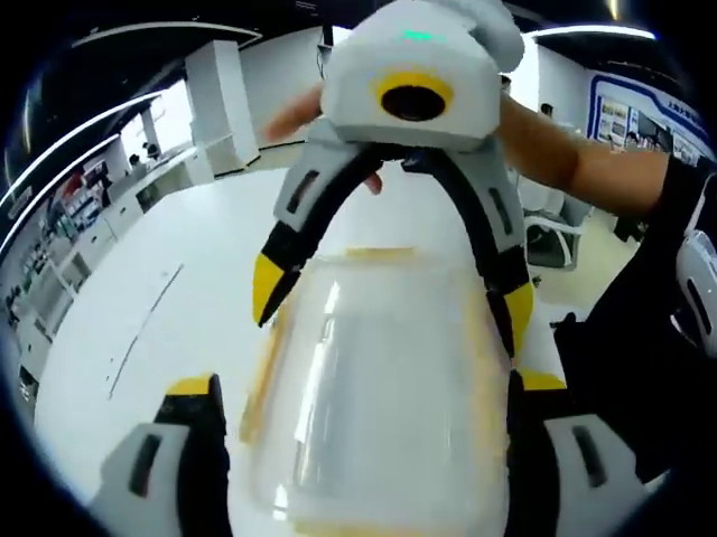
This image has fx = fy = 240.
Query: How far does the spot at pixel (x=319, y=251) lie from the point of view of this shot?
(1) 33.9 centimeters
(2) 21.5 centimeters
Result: (1)
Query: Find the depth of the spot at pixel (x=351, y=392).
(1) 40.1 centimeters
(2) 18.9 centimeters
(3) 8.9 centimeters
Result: (2)
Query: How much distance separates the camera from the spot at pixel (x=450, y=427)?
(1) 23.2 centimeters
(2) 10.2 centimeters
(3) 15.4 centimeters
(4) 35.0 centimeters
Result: (3)
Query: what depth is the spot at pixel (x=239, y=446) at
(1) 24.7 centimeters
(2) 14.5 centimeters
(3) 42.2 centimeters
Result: (2)
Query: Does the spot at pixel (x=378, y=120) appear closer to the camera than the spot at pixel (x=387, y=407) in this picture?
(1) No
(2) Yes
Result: (2)
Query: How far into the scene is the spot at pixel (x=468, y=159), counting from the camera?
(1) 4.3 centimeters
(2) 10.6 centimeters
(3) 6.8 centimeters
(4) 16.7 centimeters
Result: (2)
